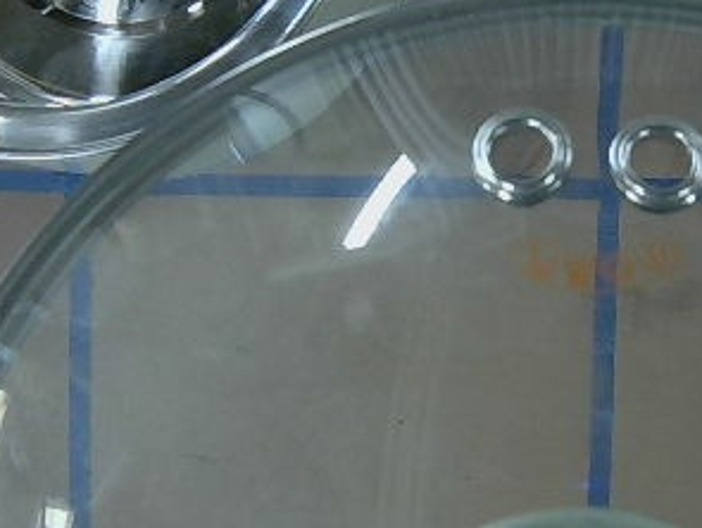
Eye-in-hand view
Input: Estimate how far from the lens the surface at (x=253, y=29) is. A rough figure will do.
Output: about 0.37m
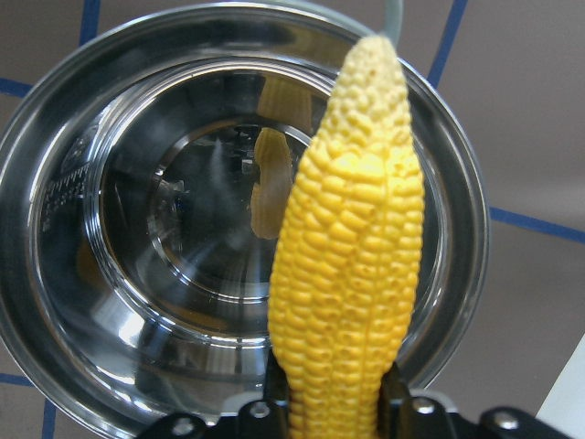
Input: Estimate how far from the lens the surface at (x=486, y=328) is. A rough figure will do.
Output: about 0.39m
